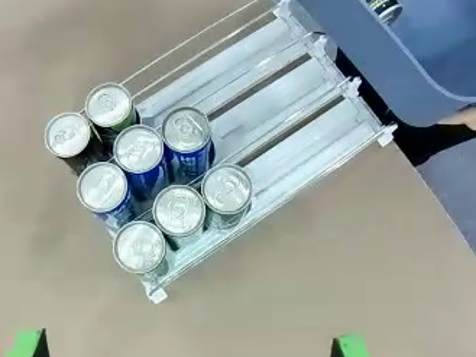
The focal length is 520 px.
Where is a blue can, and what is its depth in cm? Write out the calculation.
Pixel: (138, 148)
Opposite edges: (125, 171), (164, 151)
Size in pixels = √((164 − 125)² + (171 − 151)²) = 44 px
Real size ≈ 4.4 cm
Distance = focal length × real size / size in pixels = 520 × 4.4 / 44 = 52.0 cm
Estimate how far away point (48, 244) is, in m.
0.66
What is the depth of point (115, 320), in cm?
63.3
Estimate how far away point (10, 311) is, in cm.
64.1
